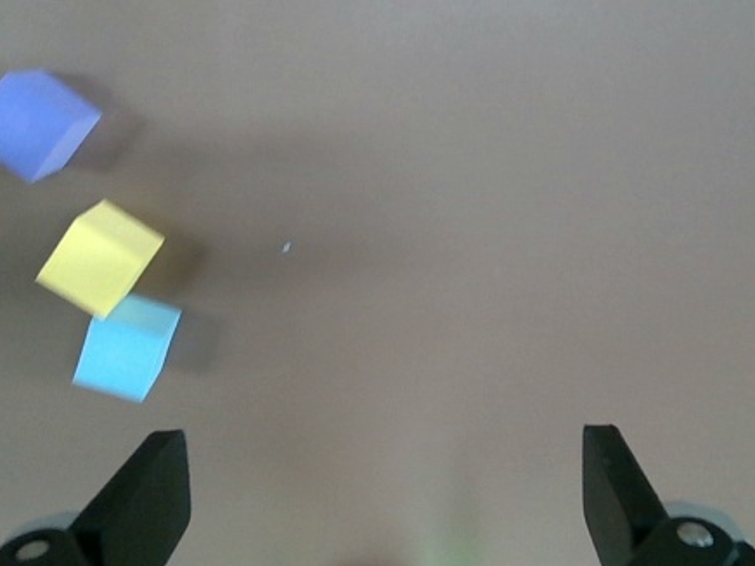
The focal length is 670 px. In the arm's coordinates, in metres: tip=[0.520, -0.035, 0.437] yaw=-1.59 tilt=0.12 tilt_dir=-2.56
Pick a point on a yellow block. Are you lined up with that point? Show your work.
Yellow block: pixel (108, 248)
Spot straight below the gripper: (377, 155)
Error right in the image ≈ -0.217 m
Error up in the image ≈ -0.060 m
Image right, in the arm's axes = (cos(yaw), sin(yaw)) = (cos(-1.59), sin(-1.59)) = (-0.019, -1.000)
Image up, in the arm's axes = (-sin(yaw), cos(yaw)) = (1.000, -0.019)
Move = error right · image right + error up · image up = -0.217 · (-0.019, -1.000) + (-0.060) · (1.000, -0.019) = (-0.056, 0.218) m
New position = tip + move = (0.520, -0.035) + (-0.056, 0.218) = (0.464, 0.183) m
Distance to move = √((-0.056)² + 0.218²) = 0.225 m
Lined up (within 0.02 m)? 0.225 ≥ 0.02, so no
